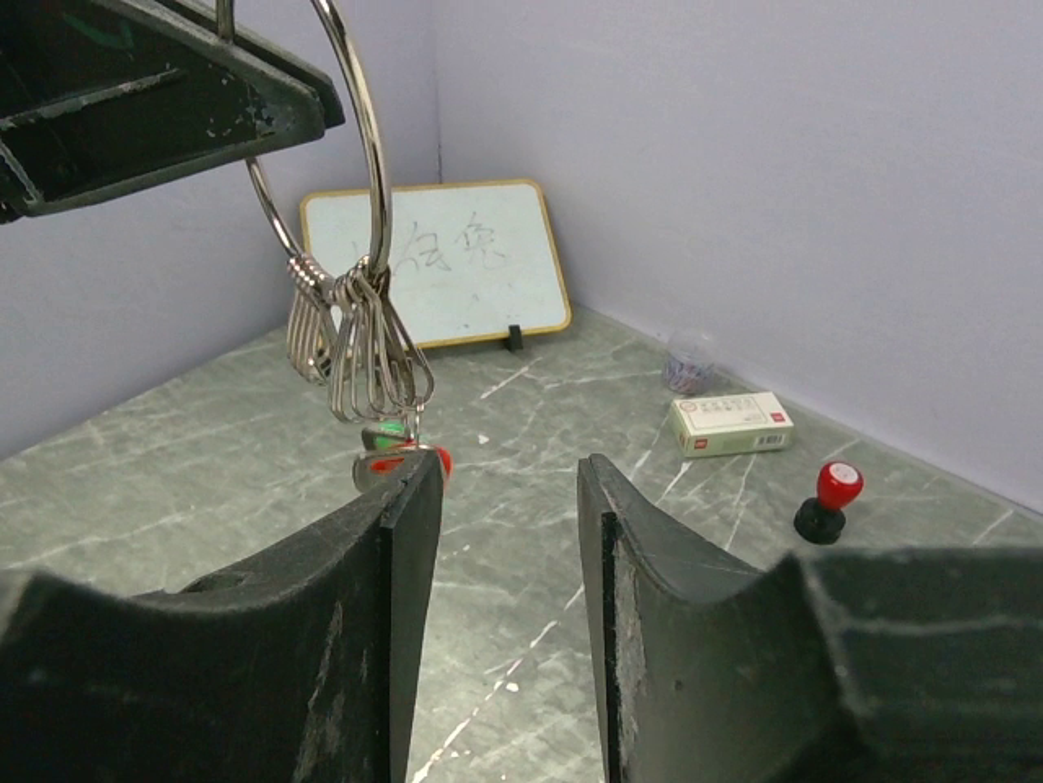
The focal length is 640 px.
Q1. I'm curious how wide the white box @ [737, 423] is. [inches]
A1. approx. 2.4 inches

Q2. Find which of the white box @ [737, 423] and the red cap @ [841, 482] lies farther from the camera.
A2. the white box

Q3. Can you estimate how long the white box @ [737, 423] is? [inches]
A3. approx. 4.7 inches

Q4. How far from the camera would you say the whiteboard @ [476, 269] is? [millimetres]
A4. approx. 779 millimetres

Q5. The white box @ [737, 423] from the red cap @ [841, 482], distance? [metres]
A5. approx. 0.128 metres

